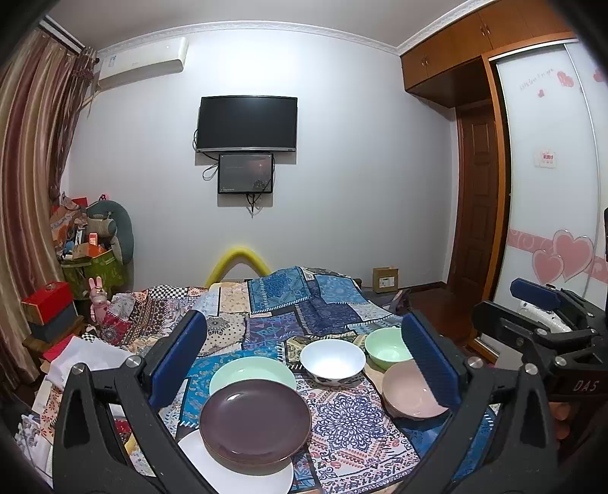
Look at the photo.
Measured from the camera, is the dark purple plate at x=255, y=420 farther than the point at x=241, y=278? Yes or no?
No.
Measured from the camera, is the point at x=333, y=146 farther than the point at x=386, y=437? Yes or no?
Yes.
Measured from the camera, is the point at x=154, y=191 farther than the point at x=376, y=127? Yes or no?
No.
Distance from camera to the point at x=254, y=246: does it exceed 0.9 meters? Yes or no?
Yes.
